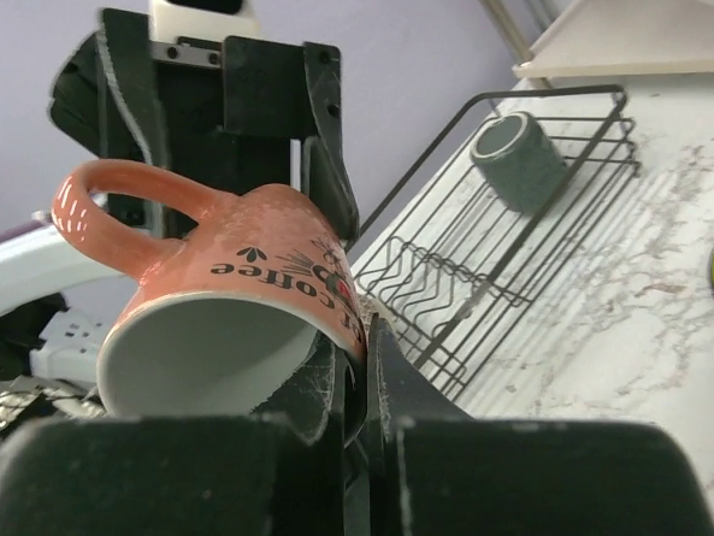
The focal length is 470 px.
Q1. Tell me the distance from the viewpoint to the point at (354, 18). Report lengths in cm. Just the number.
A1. 74

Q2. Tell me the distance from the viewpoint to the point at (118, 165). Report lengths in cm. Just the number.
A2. 14

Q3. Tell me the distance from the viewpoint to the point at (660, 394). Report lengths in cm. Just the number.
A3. 36

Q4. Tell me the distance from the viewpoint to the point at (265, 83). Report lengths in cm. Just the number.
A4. 24

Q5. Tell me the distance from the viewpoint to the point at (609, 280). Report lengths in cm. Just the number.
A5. 46

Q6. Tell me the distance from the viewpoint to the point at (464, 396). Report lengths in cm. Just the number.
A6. 49

